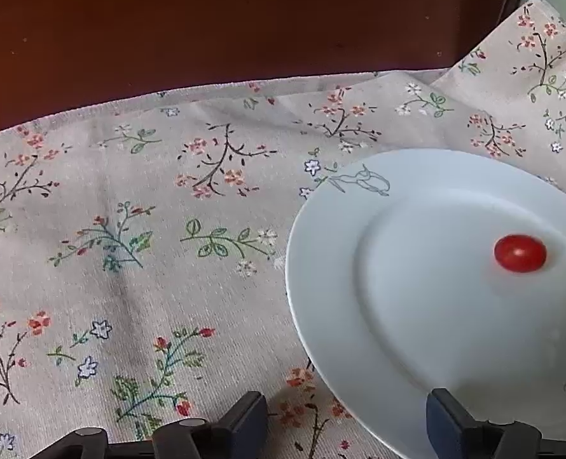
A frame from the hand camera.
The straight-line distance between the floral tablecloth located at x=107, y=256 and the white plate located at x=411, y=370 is 0.14 m.
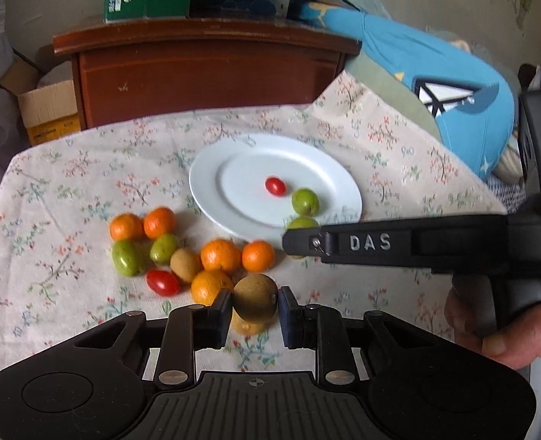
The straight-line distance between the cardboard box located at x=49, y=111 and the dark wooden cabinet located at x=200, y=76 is 0.30 m.
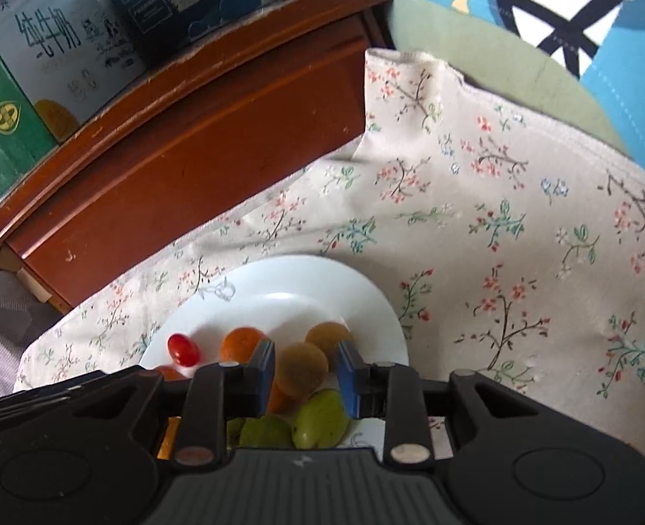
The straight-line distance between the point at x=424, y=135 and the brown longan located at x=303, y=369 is 0.22 m.
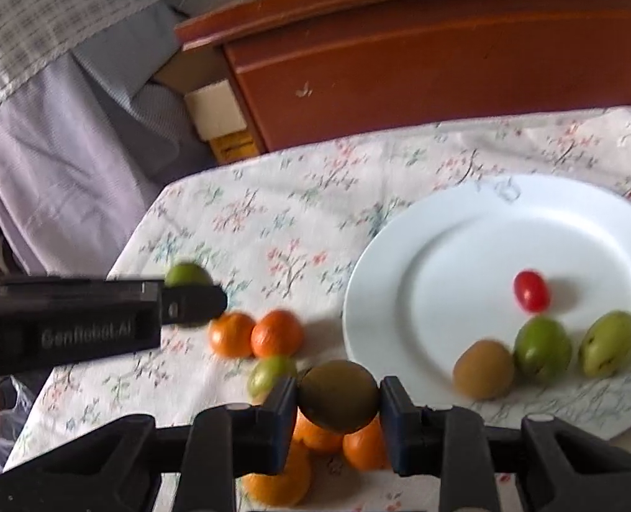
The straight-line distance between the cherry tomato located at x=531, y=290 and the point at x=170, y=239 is 0.32 m.
